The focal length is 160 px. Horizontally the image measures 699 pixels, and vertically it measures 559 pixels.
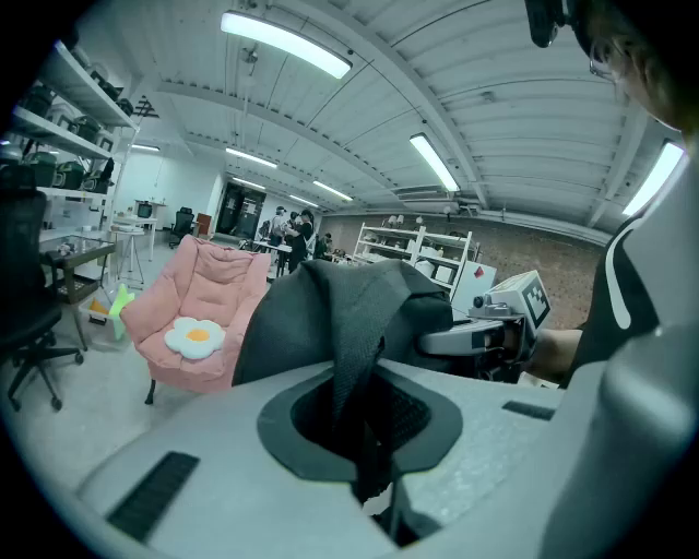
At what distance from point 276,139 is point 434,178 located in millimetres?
3445

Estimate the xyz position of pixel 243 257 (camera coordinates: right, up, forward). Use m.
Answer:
(-0.762, 0.152, 1.033)

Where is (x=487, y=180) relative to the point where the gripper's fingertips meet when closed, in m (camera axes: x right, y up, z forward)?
(2.313, 1.733, 1.986)

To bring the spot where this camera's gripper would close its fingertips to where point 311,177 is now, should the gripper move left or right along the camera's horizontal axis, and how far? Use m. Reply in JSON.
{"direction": "left", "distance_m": 1.231}

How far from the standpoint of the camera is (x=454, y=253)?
301.9 cm

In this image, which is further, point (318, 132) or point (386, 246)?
point (386, 246)

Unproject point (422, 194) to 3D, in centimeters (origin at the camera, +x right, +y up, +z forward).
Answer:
(156.8, 187.3, 328.6)

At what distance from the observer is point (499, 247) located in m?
2.601

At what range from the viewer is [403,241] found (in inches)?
150.74

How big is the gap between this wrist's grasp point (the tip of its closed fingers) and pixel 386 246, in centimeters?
416.2

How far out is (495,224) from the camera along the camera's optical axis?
2.679 metres

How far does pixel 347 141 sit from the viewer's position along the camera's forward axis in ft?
8.257

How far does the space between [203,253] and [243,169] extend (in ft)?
20.639

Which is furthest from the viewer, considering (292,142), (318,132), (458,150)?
(292,142)

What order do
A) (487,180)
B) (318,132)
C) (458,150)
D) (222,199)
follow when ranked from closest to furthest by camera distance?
(458,150)
(487,180)
(318,132)
(222,199)

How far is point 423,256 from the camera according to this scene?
324.5 centimetres

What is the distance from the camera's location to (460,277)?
261.6 cm

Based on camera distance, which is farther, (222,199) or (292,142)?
(222,199)

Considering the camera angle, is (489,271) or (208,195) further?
(208,195)

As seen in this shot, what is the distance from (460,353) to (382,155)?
11.590ft

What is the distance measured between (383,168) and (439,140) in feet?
5.082

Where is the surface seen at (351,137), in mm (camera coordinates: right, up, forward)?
(-9, 2485, 2366)

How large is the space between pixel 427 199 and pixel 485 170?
1367mm

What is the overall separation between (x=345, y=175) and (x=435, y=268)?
3248 mm

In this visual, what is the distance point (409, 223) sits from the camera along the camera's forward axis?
4.142 meters

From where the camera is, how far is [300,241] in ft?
9.586

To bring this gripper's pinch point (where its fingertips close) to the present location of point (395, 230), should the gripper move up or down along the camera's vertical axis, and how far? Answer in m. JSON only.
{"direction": "up", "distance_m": 1.194}
